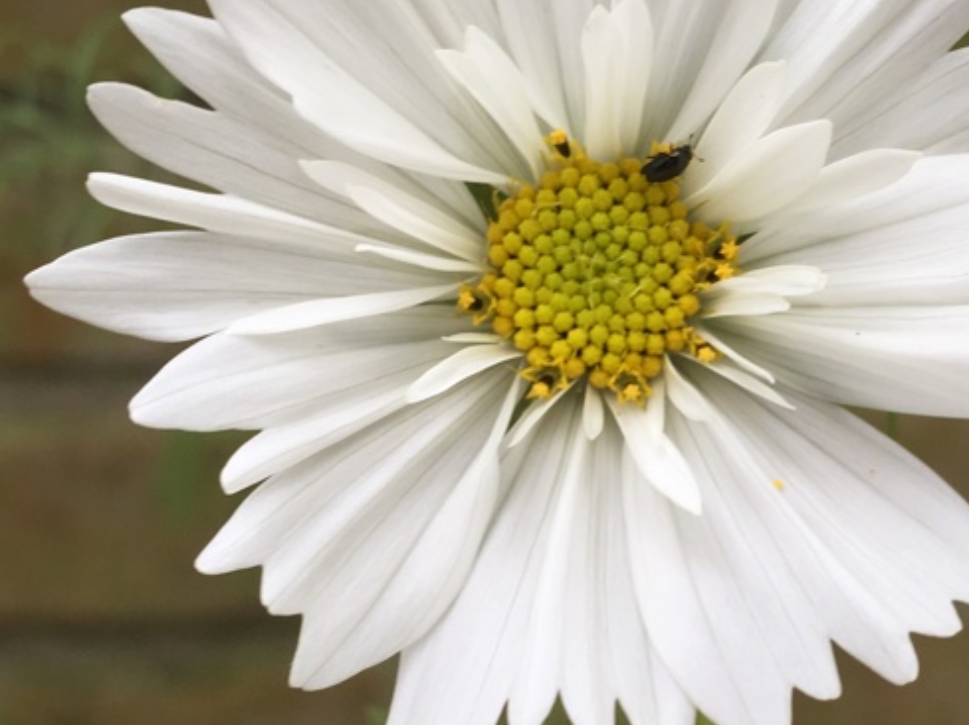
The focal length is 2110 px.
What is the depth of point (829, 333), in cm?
13.2
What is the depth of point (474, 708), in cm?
13.0
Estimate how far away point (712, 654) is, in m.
0.13
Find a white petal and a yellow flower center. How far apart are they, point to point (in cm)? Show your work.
White petal: at (539, 626), depth ≈ 13.1 cm
Yellow flower center: at (599, 274), depth ≈ 14.5 cm
Offset in the image plane ≈ 2.3 cm
Depth offset = 14.5 - 13.1 = 1.4 cm
Straight-line distance = √(offset in the image plane² + depth offset²) = √(2.3² + 1.4²) = 2.7 cm
